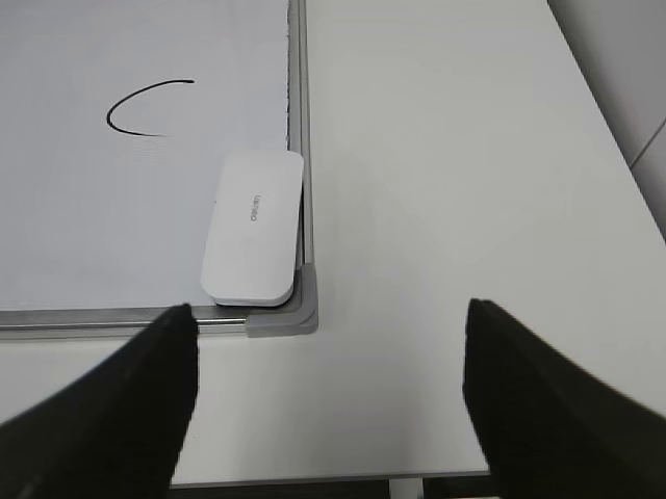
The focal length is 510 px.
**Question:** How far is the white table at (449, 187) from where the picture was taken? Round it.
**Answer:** 0.41 m.

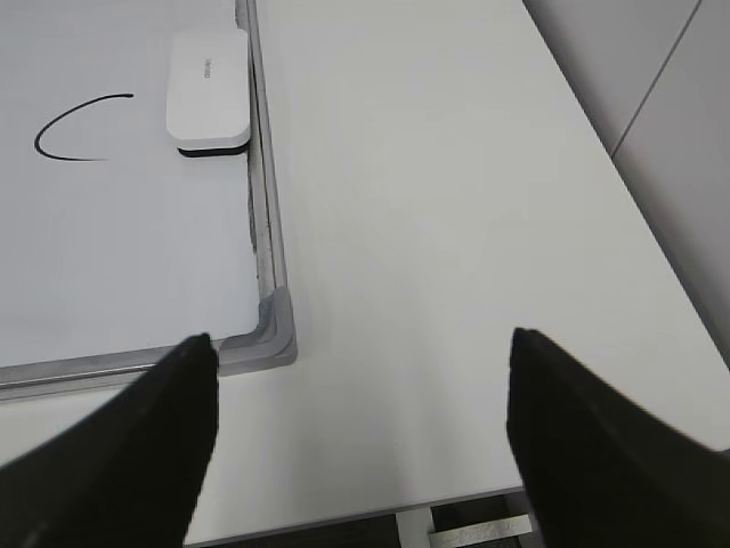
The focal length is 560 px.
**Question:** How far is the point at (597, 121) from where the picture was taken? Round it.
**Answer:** 0.49 m.

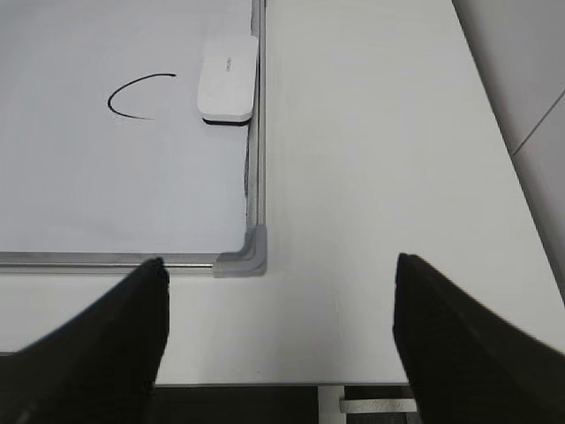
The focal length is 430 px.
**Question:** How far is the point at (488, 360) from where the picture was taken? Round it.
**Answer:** 0.07 m.

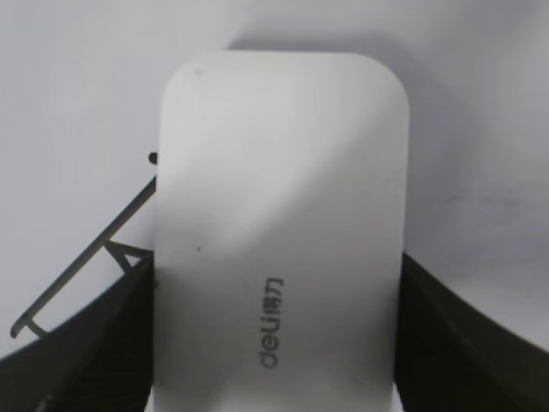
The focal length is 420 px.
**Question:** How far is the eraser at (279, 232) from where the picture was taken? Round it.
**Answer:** 0.10 m.

